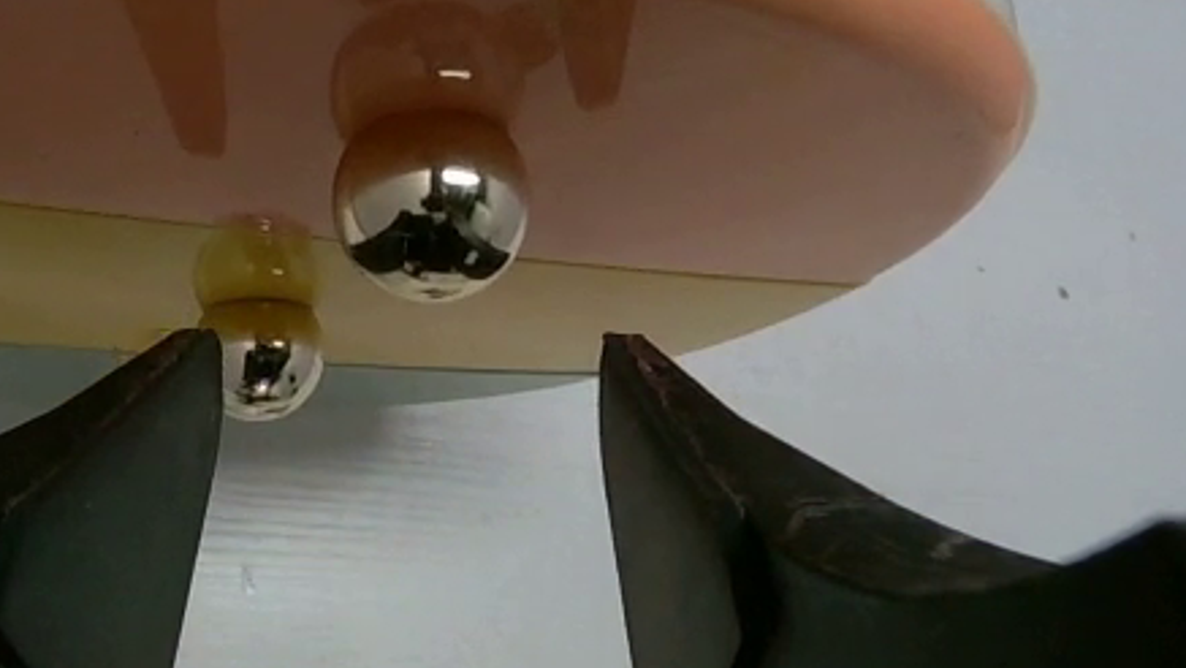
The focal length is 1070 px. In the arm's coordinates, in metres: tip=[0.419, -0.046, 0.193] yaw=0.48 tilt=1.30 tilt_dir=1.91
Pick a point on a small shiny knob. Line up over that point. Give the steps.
Small shiny knob: pixel (430, 196)
Spot straight below the gripper: (405, 355)
Gap right in the image ≈ -0.016 m (measured parallel to the ground, though from here the point appears right of the landing spot)
Gap up in the image ≈ 0.005 m
Image right, in the arm's axes = (cos(yaw), sin(yaw)) = (cos(0.48), sin(0.48)) = (0.887, 0.462)
Image up, in the arm's axes = (-sin(yaw), cos(yaw)) = (-0.462, 0.887)
Move = gap right · image right + gap up · image up = -0.016 · (0.887, 0.462) + 0.005 · (-0.462, 0.887) = (-0.017, -0.003) m
Goal = tip + move = (0.419, -0.046) + (-0.017, -0.003) = (0.402, -0.049) m
Distance to move = √((-0.017)² + (-0.003)²) = 0.017 m
Lined up before moving (within 0.02 m)? 0.017 < 0.02, so yes
